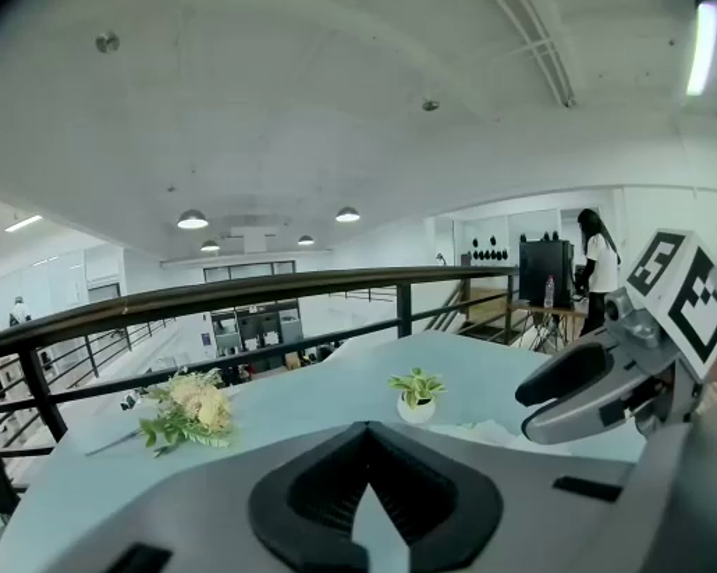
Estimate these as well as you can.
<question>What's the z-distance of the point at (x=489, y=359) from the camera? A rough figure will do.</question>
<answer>50 centimeters</answer>
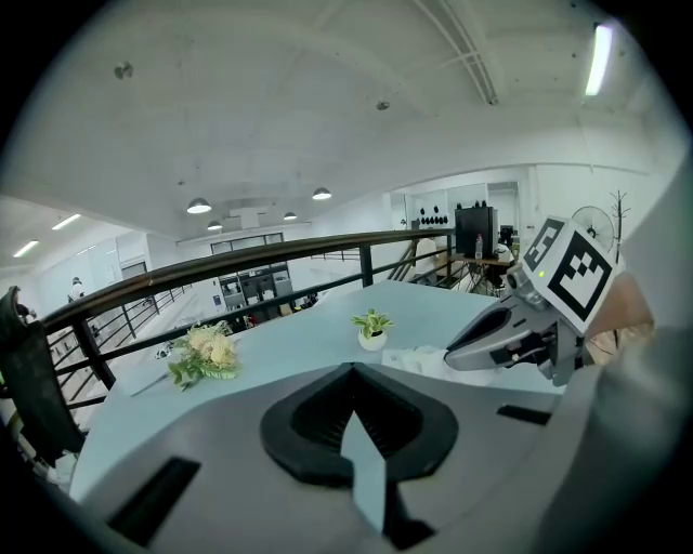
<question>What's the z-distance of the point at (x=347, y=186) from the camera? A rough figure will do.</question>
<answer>446 centimeters</answer>
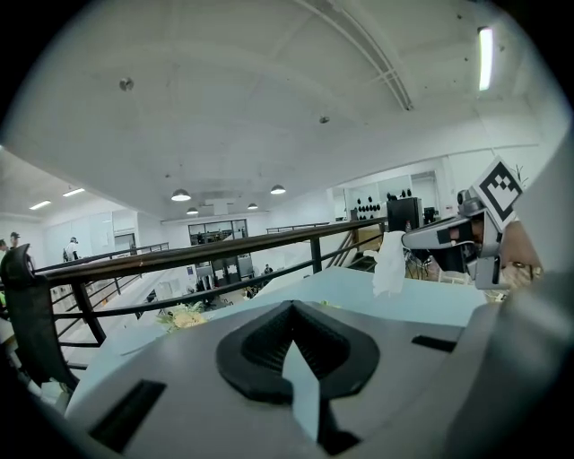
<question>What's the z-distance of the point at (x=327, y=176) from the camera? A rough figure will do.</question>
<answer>391 centimeters</answer>
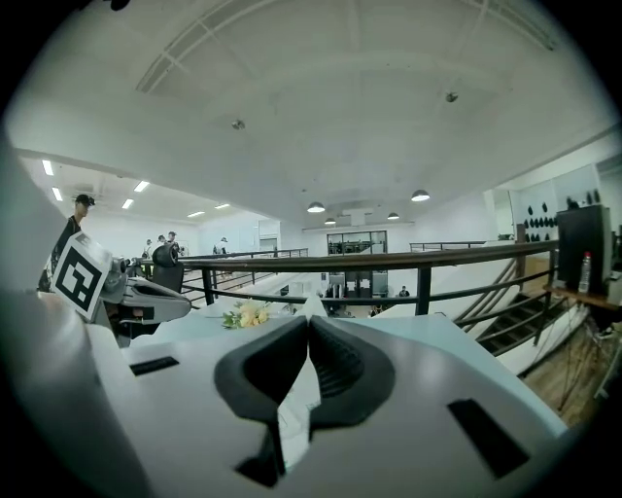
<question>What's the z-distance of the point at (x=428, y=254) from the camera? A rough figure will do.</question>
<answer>58 centimeters</answer>
